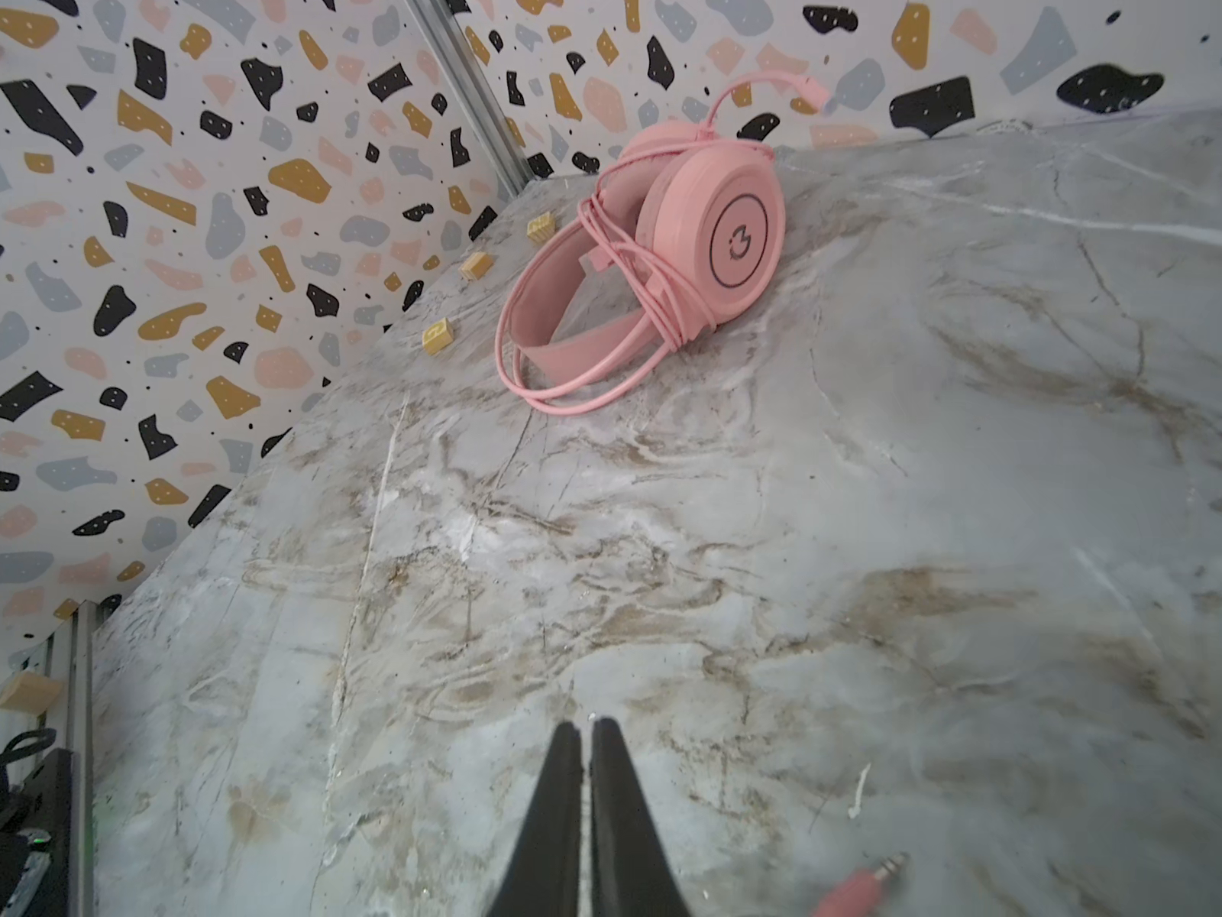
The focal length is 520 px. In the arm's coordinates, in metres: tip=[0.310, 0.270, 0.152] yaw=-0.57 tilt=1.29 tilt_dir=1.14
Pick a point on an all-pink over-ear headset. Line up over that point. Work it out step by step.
All-pink over-ear headset: at (683, 215)
Spot straight below the gripper: (751, 868)
Error right in the image ≈ 0.046 m (measured in the arm's xy plane; from this camera angle, the point appears left of the landing spot)
Error up in the image ≈ 0.269 m
Image right, in the arm's axes = (cos(yaw), sin(yaw)) = (cos(-0.57), sin(-0.57)) = (0.842, -0.540)
Image up, in the arm's axes = (-sin(yaw), cos(yaw)) = (0.540, 0.842)
Move = error right × image right + error up × image up = 0.046 × (0.842, -0.540) + 0.269 × (0.540, 0.842) = (0.184, 0.202) m
Target = tip + move = (0.310, 0.270) + (0.184, 0.202) = (0.494, 0.472) m
Length of the move = √(0.184² + 0.202²) = 0.273 m
Lined up to begin with (within 0.02 m)? 0.273 ≥ 0.02, so no
